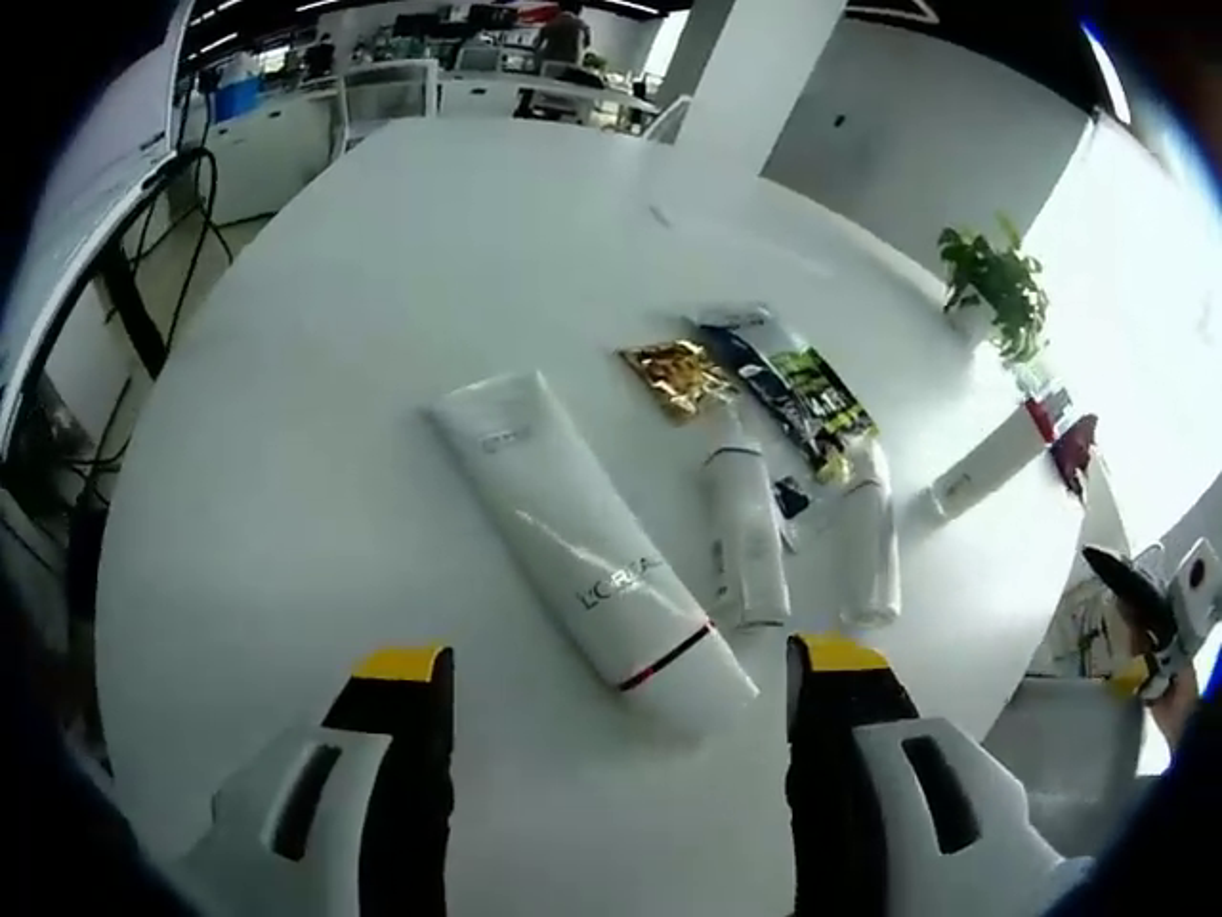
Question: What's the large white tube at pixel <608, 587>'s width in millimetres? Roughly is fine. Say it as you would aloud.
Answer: forty-eight millimetres

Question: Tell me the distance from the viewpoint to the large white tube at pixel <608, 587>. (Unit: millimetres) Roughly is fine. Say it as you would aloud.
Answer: one hundred thirty-seven millimetres

